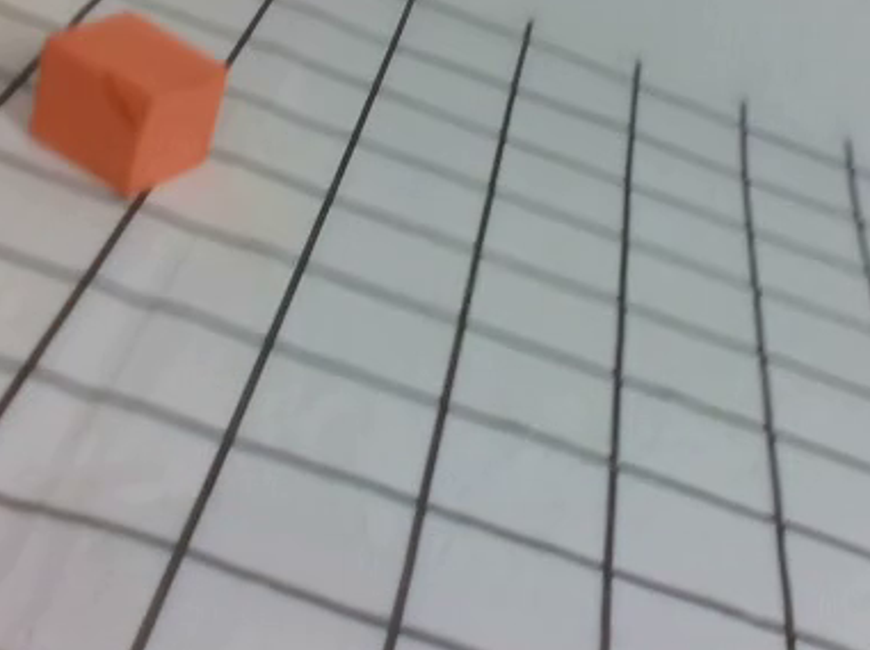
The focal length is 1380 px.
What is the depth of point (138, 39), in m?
0.329
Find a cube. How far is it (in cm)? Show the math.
Position in the image: (129, 101)
Endpoints: (42, 53), (208, 150)
Size in the image = √((208 − 42)² + (150 − 53)²) = 192 px
True size ≈ 4.5 cm
Distance = focal length × true size ÷ size in the image = 1380 × 4.5 ÷ 192 = 32.3 cm
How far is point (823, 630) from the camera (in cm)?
30.2
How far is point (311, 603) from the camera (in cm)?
25.8
